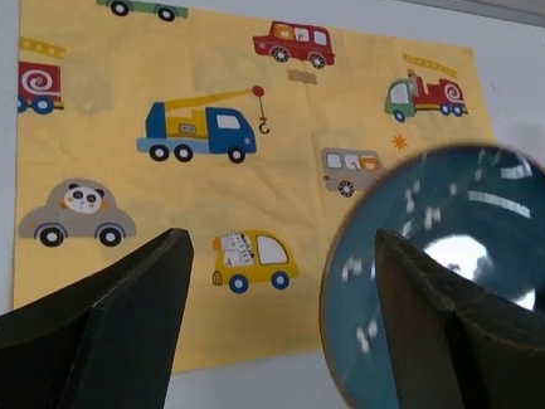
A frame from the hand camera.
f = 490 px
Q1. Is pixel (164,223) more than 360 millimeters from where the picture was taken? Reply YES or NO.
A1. YES.

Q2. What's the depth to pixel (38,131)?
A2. 439 millimeters.

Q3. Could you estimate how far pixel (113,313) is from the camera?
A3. 90 millimeters.

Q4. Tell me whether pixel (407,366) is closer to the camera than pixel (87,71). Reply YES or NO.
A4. YES.

